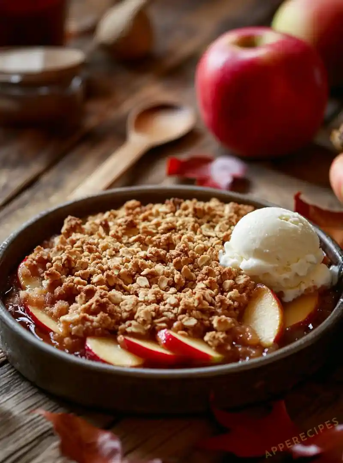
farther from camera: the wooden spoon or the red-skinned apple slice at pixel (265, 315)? wooden spoon
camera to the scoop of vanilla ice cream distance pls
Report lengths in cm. 43.2
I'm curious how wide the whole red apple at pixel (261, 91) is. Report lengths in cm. 7.8
